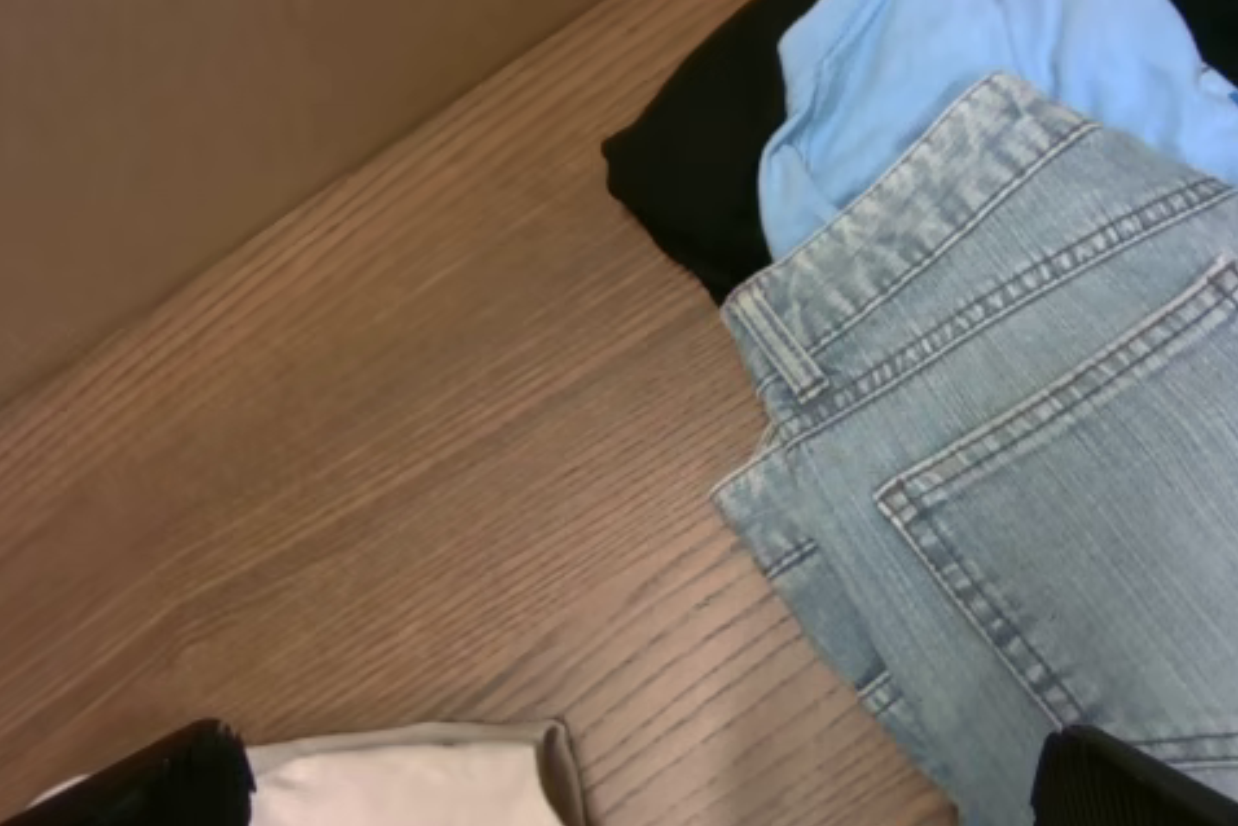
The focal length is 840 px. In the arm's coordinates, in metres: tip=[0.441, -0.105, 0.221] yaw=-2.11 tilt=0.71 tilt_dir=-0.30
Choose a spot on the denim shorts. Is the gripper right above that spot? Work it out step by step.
Denim shorts: pixel (1099, 501)
Going straight down, the gripper lands at: (767, 710)
Offset right in the picture ≈ 0.106 m
Offset up in the picture ≈ 0.064 m
Picture right, in the arm's axes = (cos(yaw), sin(yaw)) = (cos(-2.11), sin(-2.11)) = (-0.513, -0.858)
Picture up, in the arm's axes = (-sin(yaw), cos(yaw)) = (0.858, -0.513)
Move = offset right × picture right + offset up × picture up = 0.106 × (-0.513, -0.858) + 0.064 × (0.858, -0.513) = (0.001, -0.124) m
Goal = tip + move = (0.441, -0.105) + (0.001, -0.124) = (0.442, -0.229) m
Length of the move = √(0.001² + (-0.124)²) = 0.124 m
Lined up (within 0.02 m)? 0.124 ≥ 0.02, so no
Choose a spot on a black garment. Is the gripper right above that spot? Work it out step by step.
Black garment: pixel (685, 154)
Going straight down, the gripper lands at: (767, 710)
Offset right in the picture ≈ -0.023 m
Offset up in the picture ≈ 0.218 m
Picture right, in the arm's axes = (cos(yaw), sin(yaw)) = (cos(-2.11), sin(-2.11)) = (-0.513, -0.858)
Picture up, in the arm's axes = (-sin(yaw), cos(yaw)) = (0.858, -0.513)
Move = offset right × picture right + offset up × picture up = -0.023 × (-0.513, -0.858) + 0.218 × (0.858, -0.513) = (0.199, -0.092) m
Goal = tip + move = (0.441, -0.105) + (0.199, -0.092) = (0.640, -0.197) m
Length of the move = √(0.199² + (-0.092)²) = 0.219 m
Lined up (within 0.02 m)? 0.219 ≥ 0.02, so no
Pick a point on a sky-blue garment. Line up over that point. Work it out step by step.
Sky-blue garment: pixel (887, 58)
Going straight down, the gripper lands at: (767, 710)
Offset right in the picture ≈ 0.056 m
Offset up in the picture ≈ 0.236 m
Picture right, in the arm's axes = (cos(yaw), sin(yaw)) = (cos(-2.11), sin(-2.11)) = (-0.513, -0.858)
Picture up, in the arm's axes = (-sin(yaw), cos(yaw)) = (0.858, -0.513)
Move = offset right × picture right + offset up × picture up = 0.056 × (-0.513, -0.858) + 0.236 × (0.858, -0.513) = (0.174, -0.169) m
Goal = tip + move = (0.441, -0.105) + (0.174, -0.169) = (0.615, -0.274) m
Length of the move = √(0.174² + (-0.169)²) = 0.243 m
Already lined up (within 0.02 m)? 0.243 ≥ 0.02, so no
